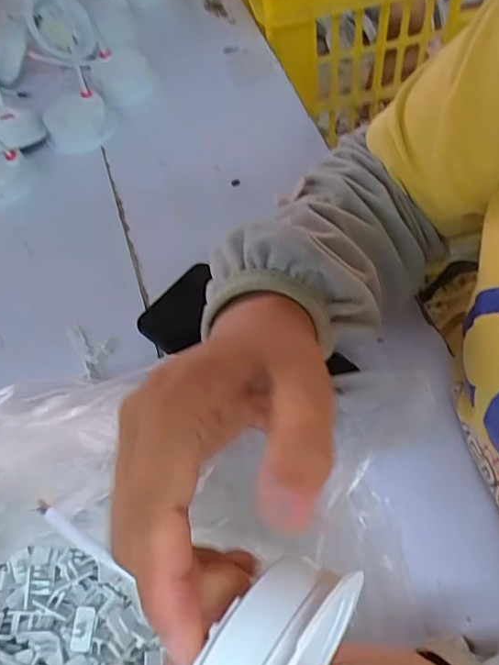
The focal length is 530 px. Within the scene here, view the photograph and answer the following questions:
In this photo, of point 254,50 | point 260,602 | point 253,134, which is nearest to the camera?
point 260,602

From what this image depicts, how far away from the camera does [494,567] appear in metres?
0.308

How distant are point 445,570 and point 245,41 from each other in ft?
1.785

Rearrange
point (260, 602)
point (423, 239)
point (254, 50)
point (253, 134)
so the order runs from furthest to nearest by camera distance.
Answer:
point (254, 50)
point (253, 134)
point (423, 239)
point (260, 602)

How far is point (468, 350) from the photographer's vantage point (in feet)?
0.910

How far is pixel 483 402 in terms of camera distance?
26.3 cm

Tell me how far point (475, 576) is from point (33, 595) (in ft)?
0.820

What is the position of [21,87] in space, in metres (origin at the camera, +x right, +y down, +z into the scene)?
(-0.244, -0.263, 0.574)

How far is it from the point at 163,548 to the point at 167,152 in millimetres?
424

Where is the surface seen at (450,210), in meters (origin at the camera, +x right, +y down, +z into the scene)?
(0.119, -0.072, 0.308)

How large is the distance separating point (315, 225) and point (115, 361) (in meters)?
0.201

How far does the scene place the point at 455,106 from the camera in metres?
0.263

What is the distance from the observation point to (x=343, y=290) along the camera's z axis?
242 millimetres

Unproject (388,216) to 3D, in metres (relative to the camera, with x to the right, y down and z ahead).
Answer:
(0.081, -0.068, 0.305)

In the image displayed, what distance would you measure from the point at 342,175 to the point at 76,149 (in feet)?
1.054

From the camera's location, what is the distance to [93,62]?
58.1 cm

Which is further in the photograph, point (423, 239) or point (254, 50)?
point (254, 50)

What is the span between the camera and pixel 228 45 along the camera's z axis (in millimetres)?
576

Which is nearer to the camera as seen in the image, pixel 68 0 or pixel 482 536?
pixel 482 536

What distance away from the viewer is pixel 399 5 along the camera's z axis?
0.566 metres

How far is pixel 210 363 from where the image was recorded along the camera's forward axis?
0.171 meters

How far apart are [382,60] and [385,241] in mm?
438

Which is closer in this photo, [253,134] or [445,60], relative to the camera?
[445,60]
